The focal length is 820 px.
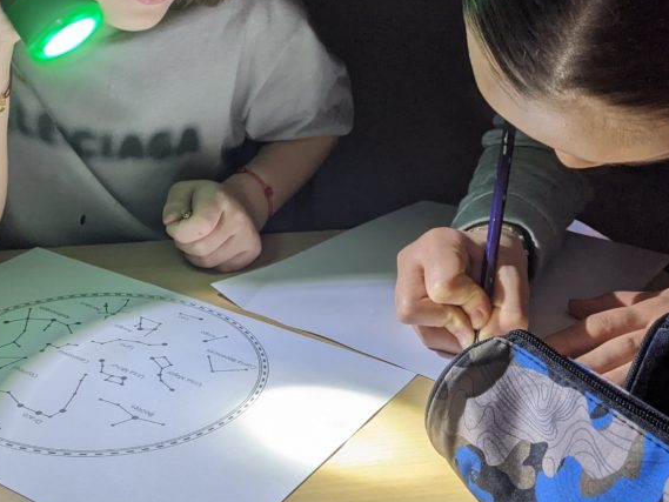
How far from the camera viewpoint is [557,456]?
0.42 m

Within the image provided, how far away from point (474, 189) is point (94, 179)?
0.34 m

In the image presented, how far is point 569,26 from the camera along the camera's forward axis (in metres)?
0.39

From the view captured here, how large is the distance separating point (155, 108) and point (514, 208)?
0.32m

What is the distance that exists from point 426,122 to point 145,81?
270 mm

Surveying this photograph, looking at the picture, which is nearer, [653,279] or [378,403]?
[378,403]

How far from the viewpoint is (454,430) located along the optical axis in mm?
465

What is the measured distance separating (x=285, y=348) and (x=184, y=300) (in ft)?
0.34

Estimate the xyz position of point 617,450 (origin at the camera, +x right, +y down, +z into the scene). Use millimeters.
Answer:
(126, 89, 392)

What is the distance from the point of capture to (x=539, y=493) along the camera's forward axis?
42 cm

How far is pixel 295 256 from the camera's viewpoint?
74 centimetres

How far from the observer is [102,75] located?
2.24ft

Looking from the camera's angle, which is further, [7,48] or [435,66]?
[435,66]

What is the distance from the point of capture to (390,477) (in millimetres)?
466

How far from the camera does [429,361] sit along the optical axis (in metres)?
0.59

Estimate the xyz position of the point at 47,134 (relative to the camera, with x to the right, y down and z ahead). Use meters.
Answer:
(-0.25, -0.10, 0.69)

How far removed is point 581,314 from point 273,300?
23 centimetres

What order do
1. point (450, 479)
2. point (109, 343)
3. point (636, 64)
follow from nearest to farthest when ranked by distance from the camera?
point (636, 64) → point (450, 479) → point (109, 343)

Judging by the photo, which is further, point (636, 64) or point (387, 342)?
point (387, 342)

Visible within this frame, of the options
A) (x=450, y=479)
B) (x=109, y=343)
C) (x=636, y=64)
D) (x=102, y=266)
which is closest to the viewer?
(x=636, y=64)

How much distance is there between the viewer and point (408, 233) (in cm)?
79

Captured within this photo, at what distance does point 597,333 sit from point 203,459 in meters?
0.30

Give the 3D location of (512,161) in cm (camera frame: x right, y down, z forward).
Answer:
(14, -7, 68)
